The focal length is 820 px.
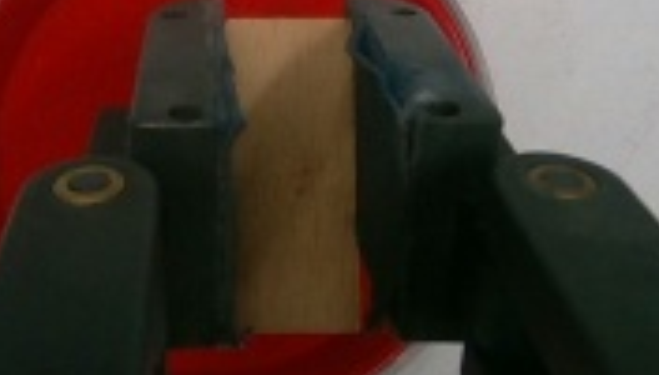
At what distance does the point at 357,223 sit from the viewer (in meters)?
0.09

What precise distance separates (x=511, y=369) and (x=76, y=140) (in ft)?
0.22

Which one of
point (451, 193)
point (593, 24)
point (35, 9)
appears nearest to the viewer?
point (451, 193)

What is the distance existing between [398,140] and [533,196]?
1.3 cm

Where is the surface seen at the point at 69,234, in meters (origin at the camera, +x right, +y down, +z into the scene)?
(-0.021, 0.004, 0.063)

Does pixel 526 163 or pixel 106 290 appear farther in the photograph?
pixel 526 163

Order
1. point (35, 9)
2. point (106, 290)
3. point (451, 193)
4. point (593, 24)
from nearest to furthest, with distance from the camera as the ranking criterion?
1. point (106, 290)
2. point (451, 193)
3. point (35, 9)
4. point (593, 24)

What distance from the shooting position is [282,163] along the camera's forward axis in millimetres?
93

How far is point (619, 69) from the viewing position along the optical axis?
13.4 cm

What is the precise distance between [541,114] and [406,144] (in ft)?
0.21

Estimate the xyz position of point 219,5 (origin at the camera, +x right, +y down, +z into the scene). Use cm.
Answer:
(-1.4, -2.2, 9.8)

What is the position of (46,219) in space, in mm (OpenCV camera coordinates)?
(-23, 3, 65)

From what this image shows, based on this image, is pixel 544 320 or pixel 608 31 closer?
pixel 544 320

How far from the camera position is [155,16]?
0.308ft

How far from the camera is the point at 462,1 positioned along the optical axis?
5.12 inches

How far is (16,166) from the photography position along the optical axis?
0.358ft

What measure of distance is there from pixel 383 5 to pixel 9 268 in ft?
0.18

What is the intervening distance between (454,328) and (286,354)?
3.8 centimetres

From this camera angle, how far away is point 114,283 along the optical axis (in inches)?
2.29

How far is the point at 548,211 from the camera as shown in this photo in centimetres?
7.0

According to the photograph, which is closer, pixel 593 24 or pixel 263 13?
pixel 263 13

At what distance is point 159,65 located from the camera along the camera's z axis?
8.2 centimetres
